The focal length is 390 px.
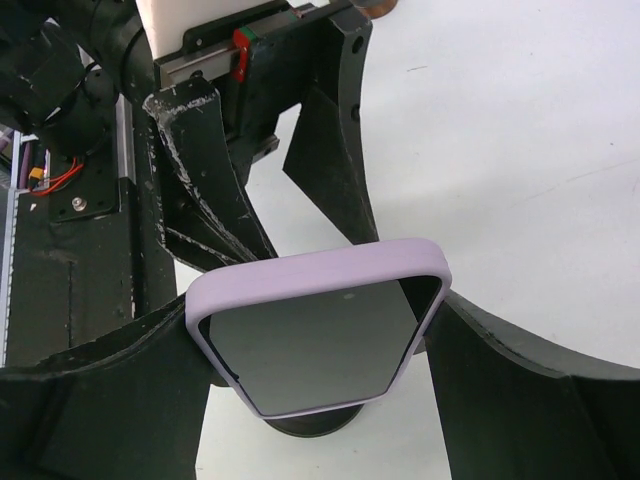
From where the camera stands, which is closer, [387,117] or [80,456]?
[80,456]

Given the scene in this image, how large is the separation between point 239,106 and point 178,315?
3.97 inches

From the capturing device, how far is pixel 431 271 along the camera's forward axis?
10.4cm

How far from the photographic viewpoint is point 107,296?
1.217ft

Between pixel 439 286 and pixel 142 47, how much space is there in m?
0.15

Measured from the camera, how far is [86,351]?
0.08 m

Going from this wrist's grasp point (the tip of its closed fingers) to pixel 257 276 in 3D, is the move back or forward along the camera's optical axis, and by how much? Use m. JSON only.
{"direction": "back", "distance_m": 0.049}

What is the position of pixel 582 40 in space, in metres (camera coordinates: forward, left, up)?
(0.488, -0.325, 0.256)

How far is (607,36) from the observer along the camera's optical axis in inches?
19.27

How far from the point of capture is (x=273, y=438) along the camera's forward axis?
1.079 feet

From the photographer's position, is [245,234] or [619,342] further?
[619,342]

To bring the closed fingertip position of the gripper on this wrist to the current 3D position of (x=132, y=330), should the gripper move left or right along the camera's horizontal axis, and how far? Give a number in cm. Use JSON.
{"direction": "left", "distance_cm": 4.5}

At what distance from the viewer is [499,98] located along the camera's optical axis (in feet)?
1.50

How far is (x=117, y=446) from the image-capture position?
0.07 m

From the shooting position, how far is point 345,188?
20.9cm

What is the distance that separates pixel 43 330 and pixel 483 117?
0.51 m

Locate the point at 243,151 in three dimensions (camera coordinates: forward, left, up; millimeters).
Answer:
(197, 41, 46)

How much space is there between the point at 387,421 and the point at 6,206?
17.53 inches

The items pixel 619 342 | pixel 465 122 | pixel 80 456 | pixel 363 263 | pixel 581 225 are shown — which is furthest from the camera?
pixel 465 122

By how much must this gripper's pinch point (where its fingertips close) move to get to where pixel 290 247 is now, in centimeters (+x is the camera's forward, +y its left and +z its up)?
(24.4, 3.3, 1.2)

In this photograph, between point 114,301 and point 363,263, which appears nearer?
point 363,263

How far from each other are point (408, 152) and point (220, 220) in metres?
0.32

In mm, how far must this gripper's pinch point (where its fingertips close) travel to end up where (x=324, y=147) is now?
85

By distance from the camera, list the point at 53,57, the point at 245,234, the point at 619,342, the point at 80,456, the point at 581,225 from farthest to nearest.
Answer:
the point at 581,225 > the point at 619,342 > the point at 53,57 > the point at 245,234 > the point at 80,456

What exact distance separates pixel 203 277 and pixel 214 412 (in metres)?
0.28

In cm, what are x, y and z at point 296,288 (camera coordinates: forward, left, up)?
(9.7, 0.7, -1.1)

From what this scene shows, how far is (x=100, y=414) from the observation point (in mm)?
67
